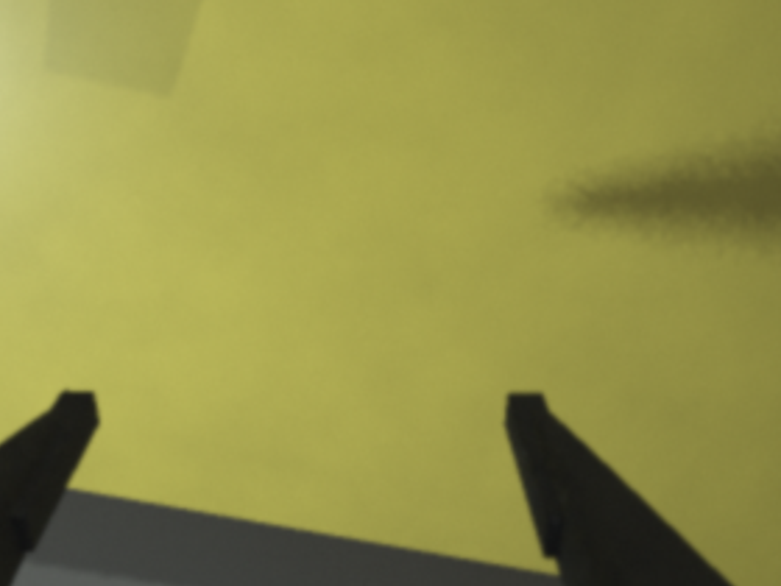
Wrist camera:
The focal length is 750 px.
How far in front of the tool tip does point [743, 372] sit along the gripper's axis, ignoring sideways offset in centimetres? 9.7
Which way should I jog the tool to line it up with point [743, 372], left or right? right
